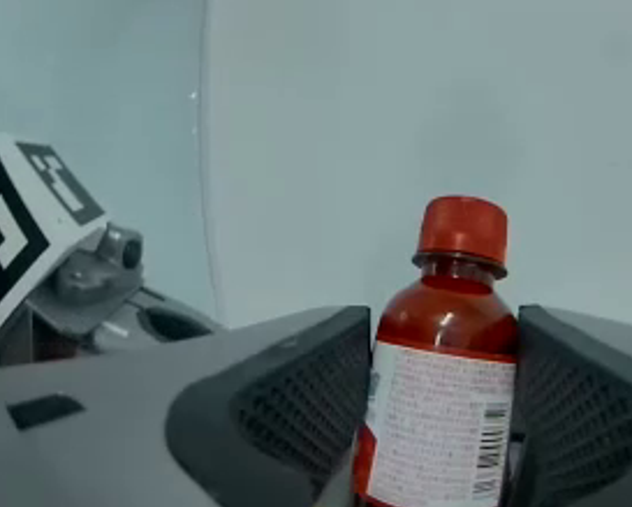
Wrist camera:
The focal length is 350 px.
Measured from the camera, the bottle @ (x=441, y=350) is 0.105m away.
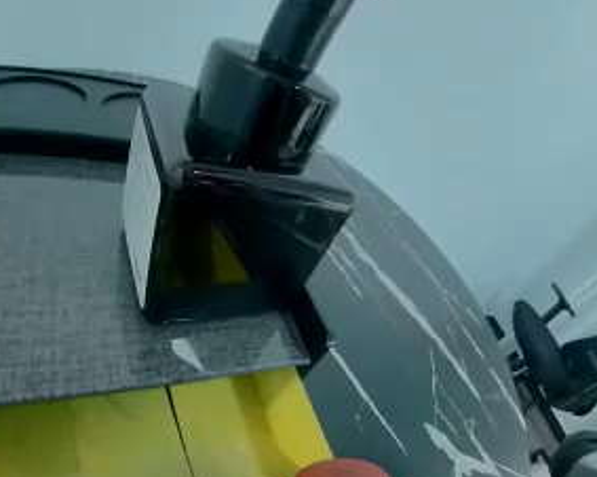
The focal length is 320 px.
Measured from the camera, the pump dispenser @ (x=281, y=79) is 0.089m away.
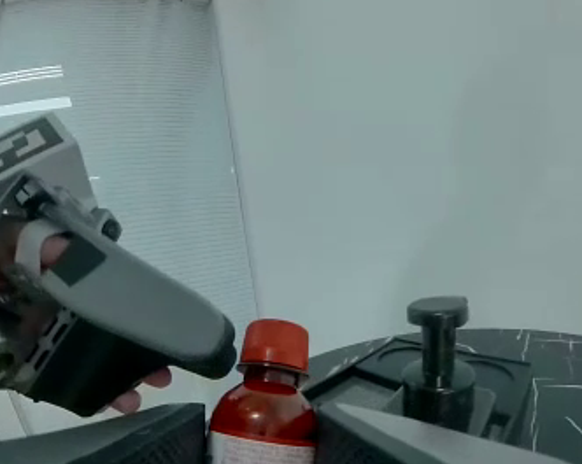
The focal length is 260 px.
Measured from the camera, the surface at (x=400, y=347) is 0.350m away.
